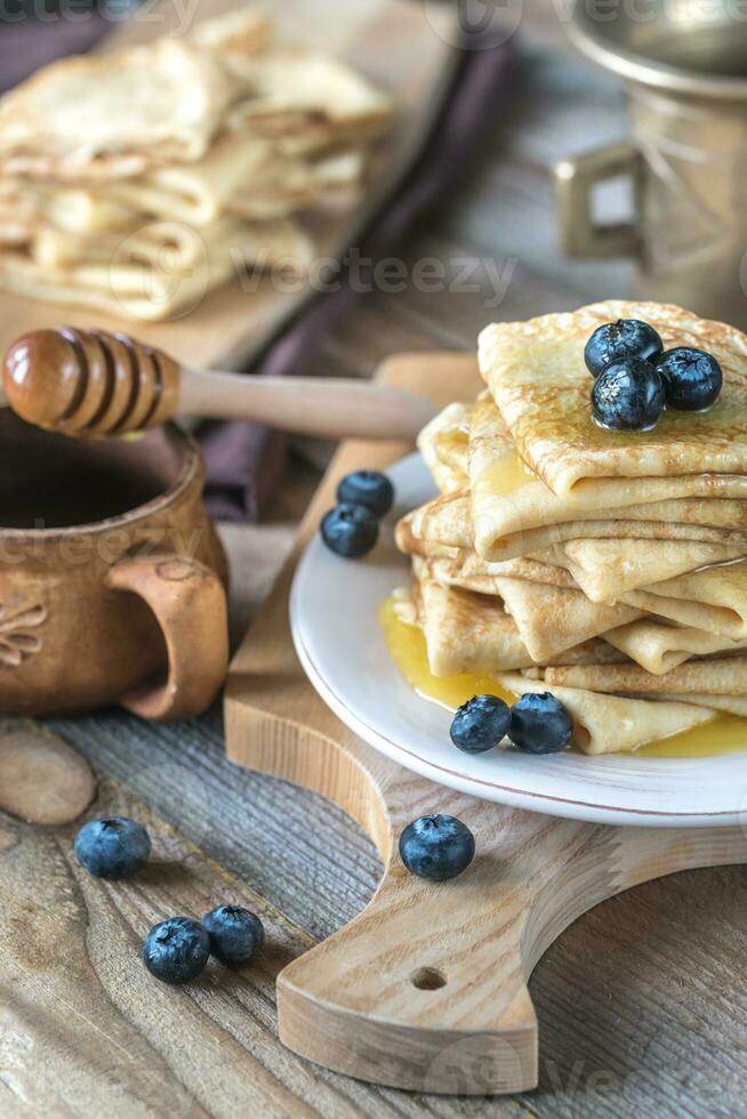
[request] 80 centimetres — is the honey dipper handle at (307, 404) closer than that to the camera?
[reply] Yes
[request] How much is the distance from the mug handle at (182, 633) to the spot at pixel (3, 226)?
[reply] I get 22.0 centimetres.
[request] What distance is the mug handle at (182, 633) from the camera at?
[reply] About 46.4 centimetres.
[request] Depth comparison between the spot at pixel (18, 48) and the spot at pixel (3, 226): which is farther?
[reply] The spot at pixel (18, 48), I'd say.
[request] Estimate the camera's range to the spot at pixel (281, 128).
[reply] It's 65.2 centimetres away.
